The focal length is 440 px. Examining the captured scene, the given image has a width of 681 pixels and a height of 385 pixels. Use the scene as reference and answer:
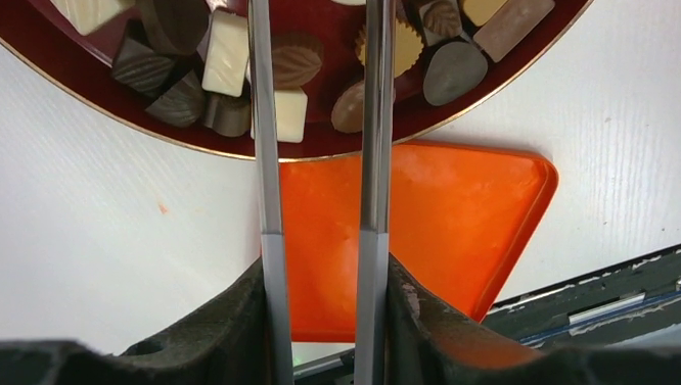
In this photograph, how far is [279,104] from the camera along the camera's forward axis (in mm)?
220

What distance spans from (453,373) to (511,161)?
0.253 metres

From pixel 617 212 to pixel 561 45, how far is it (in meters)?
0.156

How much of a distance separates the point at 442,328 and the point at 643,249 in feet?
1.190

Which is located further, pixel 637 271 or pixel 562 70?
pixel 637 271

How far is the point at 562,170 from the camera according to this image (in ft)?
0.981

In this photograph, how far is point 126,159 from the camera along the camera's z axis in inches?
9.77

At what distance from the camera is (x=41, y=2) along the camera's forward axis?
0.627ft

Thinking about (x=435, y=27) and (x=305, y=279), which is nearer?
(x=435, y=27)

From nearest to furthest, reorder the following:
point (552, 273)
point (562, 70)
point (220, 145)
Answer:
point (220, 145) → point (562, 70) → point (552, 273)

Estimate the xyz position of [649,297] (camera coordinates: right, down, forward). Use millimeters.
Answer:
(284, 97, 406)

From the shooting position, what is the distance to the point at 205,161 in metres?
0.257

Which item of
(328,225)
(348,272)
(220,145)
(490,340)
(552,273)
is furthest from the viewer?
(552,273)

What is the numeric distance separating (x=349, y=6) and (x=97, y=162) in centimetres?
16.3

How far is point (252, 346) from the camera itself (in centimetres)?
8.9

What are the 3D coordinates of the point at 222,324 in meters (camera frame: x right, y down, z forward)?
(-0.023, 0.025, 0.083)

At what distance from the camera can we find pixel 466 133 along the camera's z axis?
0.269 m

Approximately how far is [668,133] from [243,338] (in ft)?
1.056

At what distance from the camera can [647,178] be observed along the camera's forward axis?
315 millimetres

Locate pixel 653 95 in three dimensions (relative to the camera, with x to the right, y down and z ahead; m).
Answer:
(0.193, -0.060, 0.273)

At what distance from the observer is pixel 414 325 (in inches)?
3.26

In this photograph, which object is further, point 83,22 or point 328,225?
point 328,225

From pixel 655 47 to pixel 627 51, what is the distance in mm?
17
